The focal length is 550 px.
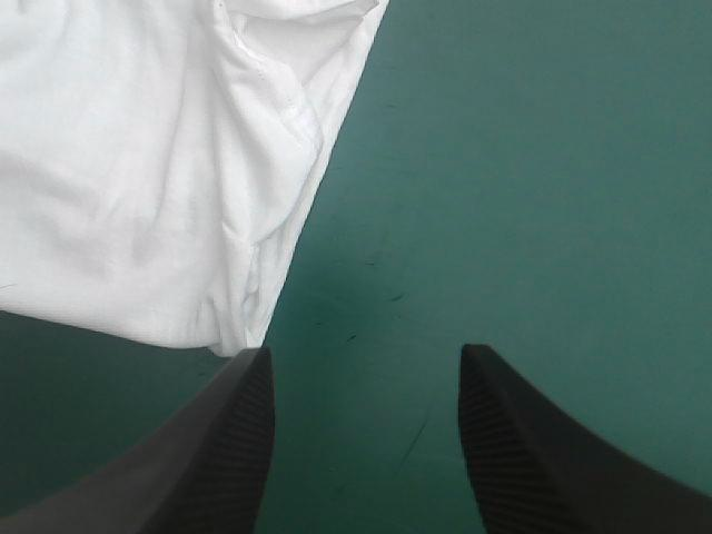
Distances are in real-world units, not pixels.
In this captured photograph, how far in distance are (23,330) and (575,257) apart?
0.29m

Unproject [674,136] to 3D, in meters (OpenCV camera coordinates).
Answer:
(0.179, -0.059, 0.311)

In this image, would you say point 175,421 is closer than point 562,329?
Yes

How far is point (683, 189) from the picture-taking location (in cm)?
31.1

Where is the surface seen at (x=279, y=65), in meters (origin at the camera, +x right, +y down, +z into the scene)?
(-0.035, -0.083, 0.259)

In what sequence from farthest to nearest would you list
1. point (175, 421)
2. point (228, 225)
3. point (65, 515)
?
point (228, 225) → point (175, 421) → point (65, 515)

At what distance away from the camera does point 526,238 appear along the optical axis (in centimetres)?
30.3

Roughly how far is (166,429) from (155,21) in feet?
0.83

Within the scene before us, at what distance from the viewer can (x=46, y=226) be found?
27.2 centimetres

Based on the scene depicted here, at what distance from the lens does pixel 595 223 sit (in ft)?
1.01

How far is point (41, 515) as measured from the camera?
0.207ft

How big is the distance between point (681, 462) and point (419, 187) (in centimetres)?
20.9

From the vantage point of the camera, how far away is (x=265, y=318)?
28.2cm

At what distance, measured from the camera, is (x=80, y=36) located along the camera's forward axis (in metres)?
0.28

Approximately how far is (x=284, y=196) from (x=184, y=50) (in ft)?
0.30

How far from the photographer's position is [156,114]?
0.922ft

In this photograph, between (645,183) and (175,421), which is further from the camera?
(645,183)

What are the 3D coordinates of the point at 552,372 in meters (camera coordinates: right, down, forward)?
(0.107, 0.071, 0.301)

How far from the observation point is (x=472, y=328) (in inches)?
11.78

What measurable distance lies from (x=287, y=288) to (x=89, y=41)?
16.1cm

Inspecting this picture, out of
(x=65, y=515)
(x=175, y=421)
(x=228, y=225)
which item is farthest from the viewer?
(x=228, y=225)

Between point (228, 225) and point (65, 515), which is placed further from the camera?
point (228, 225)

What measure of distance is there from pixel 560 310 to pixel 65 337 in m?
0.26
